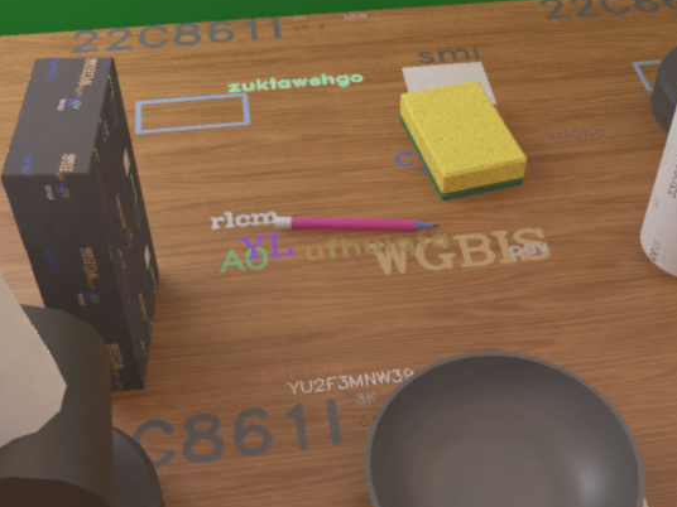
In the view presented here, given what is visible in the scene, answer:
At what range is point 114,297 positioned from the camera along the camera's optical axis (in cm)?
52.7

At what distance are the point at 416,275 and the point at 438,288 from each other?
0.018 meters

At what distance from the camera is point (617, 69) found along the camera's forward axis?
79.3 cm

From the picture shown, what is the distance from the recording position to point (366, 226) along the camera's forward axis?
2.188 ft

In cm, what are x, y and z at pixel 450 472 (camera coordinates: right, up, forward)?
(6.0, -11.8, 54.0)

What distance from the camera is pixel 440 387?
0.553 meters

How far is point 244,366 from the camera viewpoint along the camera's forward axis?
59.6 cm

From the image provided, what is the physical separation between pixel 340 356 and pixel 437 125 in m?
0.198

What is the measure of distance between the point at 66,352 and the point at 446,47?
0.470 m

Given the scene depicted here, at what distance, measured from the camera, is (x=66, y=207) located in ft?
1.574

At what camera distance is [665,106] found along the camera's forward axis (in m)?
0.726

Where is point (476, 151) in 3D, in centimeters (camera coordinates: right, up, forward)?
(9.5, 7.0, 68.8)

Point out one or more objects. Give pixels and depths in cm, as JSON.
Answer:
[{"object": "box", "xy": [85, 207], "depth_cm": 48.0}, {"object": "pen", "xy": [351, 223], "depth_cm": 66.7}]

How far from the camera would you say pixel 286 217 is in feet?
2.202
